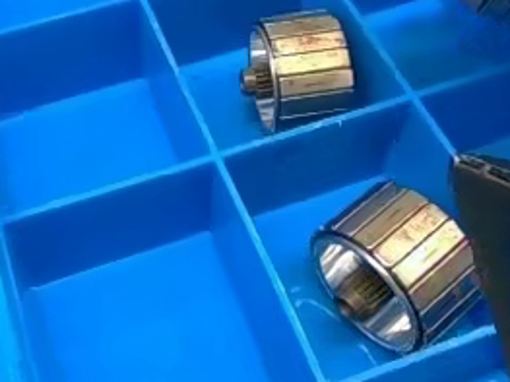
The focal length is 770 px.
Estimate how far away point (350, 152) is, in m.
0.197
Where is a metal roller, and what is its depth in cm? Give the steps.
Pixel: (394, 260)
Endpoints: (349, 206), (447, 328)
Span in the image = sqrt((447 - 349)**2 + (328 - 206)**2) = 156 px
Real span ~ 3.4 cm
Distance from the camera = focal length * real span / span in the image = 770 * 3.4 / 156 = 16.8 cm
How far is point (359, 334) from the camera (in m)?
0.186
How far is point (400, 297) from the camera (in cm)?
16.7
